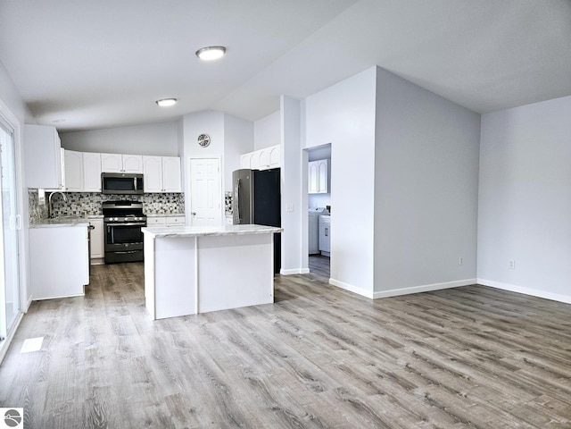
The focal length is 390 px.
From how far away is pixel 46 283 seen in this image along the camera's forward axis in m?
4.77

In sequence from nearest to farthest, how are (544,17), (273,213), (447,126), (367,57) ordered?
(544,17) → (367,57) → (447,126) → (273,213)

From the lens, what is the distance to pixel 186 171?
7.84 meters

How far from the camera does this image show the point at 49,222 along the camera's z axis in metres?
5.03

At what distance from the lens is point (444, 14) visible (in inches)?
132

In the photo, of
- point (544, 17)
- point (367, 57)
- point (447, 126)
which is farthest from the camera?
point (447, 126)

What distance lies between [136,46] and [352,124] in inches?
108

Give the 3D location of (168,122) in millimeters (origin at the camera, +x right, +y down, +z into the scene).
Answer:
(-2509, -1956, 8297)

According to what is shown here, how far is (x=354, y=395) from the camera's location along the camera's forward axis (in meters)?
2.43

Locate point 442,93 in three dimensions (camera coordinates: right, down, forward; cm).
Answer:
(205, -157, 504)

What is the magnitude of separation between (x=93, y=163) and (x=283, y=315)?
5332mm

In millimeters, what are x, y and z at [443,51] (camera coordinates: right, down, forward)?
(1627, -1673, 3986)

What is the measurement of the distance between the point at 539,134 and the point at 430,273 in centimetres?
219

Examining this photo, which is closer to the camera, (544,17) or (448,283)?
(544,17)

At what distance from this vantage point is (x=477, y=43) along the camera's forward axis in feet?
12.3

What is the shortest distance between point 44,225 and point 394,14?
177 inches

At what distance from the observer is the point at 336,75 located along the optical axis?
5031 mm

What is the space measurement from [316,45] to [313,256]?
4800 mm

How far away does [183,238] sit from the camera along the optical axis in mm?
4051

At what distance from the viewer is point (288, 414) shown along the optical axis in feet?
7.27

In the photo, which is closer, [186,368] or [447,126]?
[186,368]

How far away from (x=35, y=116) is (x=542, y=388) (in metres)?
6.48

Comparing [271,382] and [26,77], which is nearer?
[271,382]
